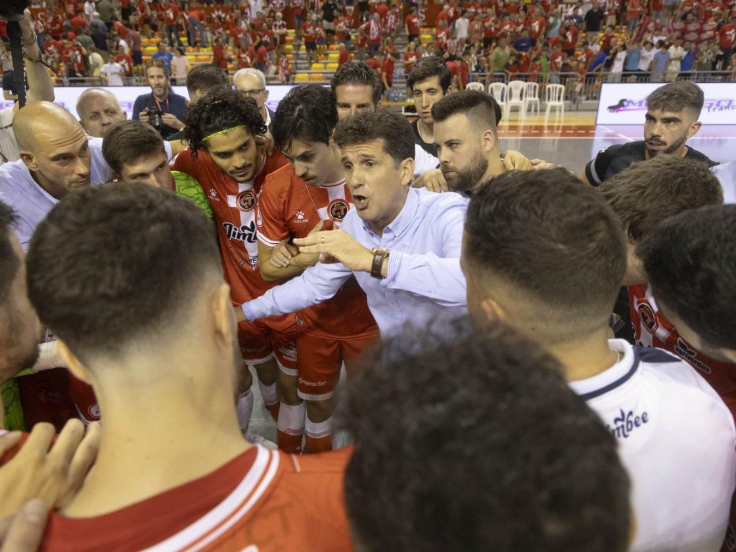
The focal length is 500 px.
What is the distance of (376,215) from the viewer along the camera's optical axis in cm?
258

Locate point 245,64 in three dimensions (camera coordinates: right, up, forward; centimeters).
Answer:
(-446, 770, 1816)

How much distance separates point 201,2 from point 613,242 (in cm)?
2624

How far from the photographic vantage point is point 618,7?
21.6 m

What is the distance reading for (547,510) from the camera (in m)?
0.57

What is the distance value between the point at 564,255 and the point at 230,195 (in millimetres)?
2566

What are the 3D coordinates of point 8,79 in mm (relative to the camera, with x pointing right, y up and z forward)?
(-6920, 3792, 9556)

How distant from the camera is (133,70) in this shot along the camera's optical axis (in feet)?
57.6

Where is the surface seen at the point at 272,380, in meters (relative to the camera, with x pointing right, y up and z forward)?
(-0.72, -0.79, 3.77)

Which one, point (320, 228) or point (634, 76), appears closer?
point (320, 228)

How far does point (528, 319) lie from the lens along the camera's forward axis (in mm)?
1273

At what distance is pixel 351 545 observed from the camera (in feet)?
3.16

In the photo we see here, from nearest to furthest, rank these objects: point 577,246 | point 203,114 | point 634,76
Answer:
point 577,246 → point 203,114 → point 634,76

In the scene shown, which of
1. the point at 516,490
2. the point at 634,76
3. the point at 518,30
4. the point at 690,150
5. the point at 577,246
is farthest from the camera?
the point at 518,30

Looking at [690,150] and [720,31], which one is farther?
[720,31]

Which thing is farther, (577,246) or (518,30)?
(518,30)

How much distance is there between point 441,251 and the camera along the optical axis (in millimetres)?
2592

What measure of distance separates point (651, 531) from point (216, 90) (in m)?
3.20

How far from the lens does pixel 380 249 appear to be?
87.3 inches

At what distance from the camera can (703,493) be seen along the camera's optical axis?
1209mm

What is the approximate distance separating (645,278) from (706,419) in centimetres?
83

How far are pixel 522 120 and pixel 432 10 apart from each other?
10.4 metres

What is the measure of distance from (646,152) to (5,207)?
4.19m
